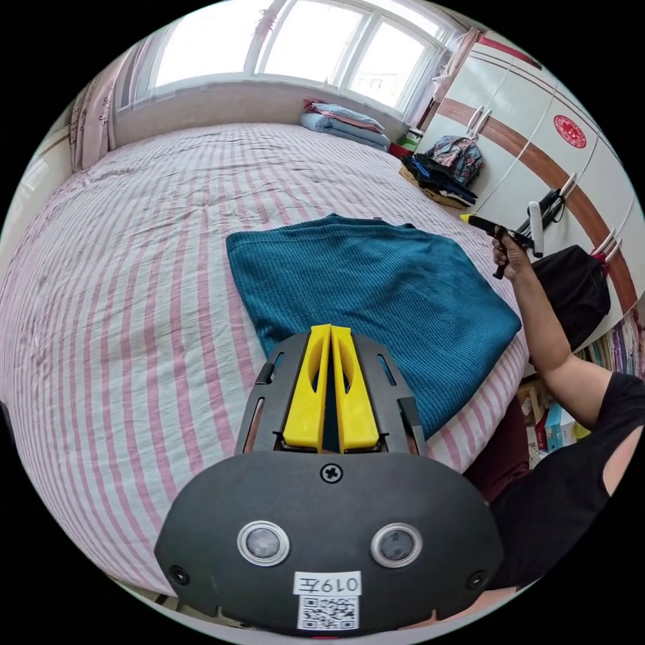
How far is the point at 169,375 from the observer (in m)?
0.161

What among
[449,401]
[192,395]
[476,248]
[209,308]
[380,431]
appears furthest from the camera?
[476,248]

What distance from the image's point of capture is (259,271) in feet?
0.757

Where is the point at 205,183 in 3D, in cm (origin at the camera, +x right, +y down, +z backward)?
(-31.4, -37.3, -34.1)

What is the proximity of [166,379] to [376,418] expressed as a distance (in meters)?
0.216

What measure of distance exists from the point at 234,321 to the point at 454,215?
3.372 ft

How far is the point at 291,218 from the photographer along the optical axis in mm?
324

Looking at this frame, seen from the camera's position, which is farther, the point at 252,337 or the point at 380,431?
the point at 252,337

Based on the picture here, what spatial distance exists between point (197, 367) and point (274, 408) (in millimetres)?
159

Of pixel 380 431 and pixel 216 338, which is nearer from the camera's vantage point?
pixel 380 431

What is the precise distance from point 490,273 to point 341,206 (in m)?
0.559

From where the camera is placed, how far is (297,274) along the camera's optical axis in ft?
0.793

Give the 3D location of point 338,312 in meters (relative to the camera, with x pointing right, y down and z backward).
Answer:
(0.016, -0.020, -0.238)

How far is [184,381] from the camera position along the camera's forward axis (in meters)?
0.164

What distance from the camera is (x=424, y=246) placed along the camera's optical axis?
39.2 cm

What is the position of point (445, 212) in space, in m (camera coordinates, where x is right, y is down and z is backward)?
(0.546, -0.524, -0.665)

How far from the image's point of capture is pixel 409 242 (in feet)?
1.230

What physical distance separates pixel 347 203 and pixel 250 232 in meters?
0.284

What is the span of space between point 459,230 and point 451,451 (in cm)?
78.8

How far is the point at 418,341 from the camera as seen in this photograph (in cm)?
24.4

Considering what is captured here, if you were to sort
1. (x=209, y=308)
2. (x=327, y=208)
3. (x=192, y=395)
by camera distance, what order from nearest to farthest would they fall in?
(x=192, y=395) → (x=209, y=308) → (x=327, y=208)

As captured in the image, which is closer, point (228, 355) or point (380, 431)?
point (380, 431)

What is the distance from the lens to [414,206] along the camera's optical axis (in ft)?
1.833
